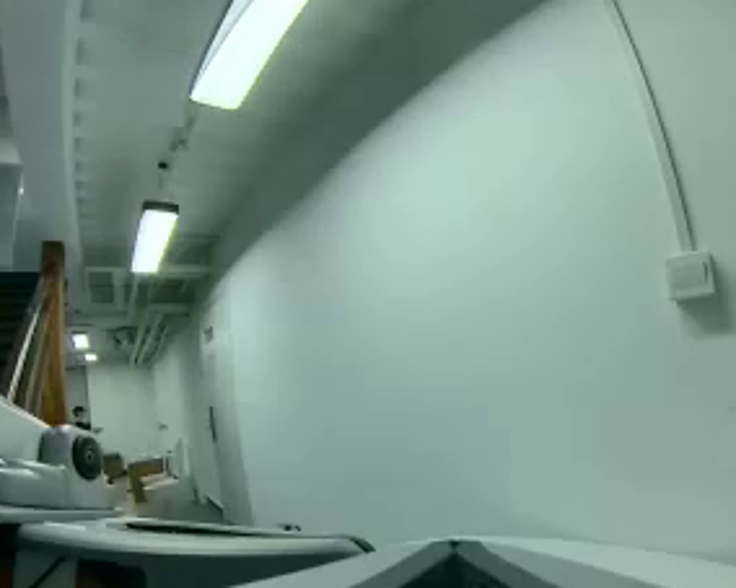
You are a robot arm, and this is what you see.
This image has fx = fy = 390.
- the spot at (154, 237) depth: 250 centimetres
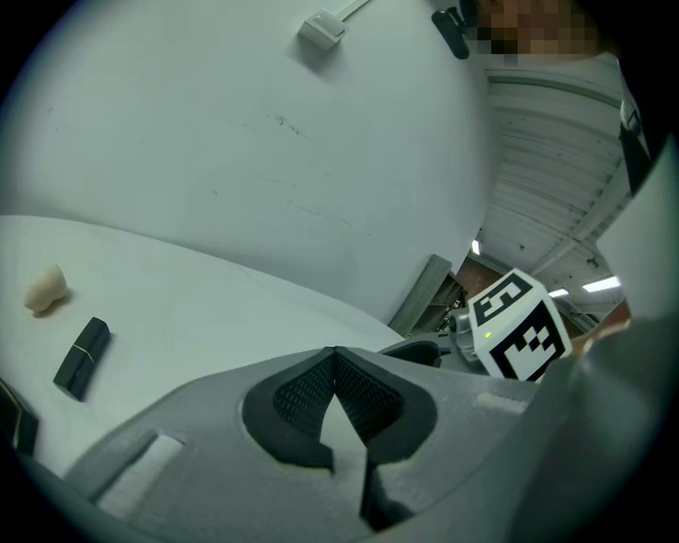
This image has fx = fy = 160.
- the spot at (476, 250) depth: 417 centimetres
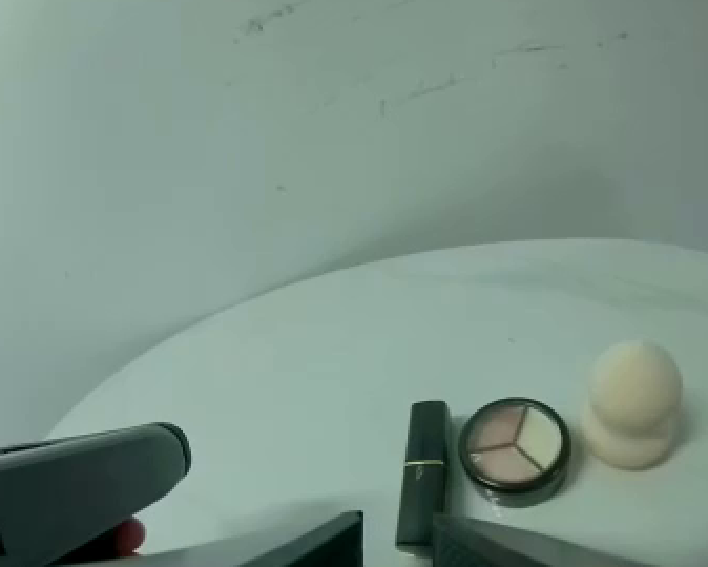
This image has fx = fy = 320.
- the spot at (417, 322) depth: 26 centimetres
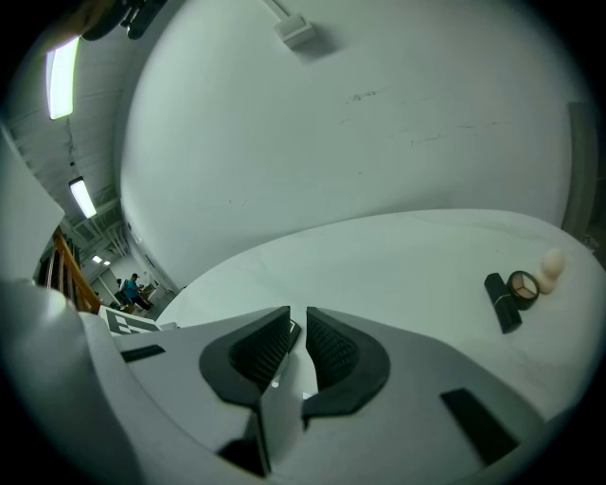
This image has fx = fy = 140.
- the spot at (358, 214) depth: 42 centimetres
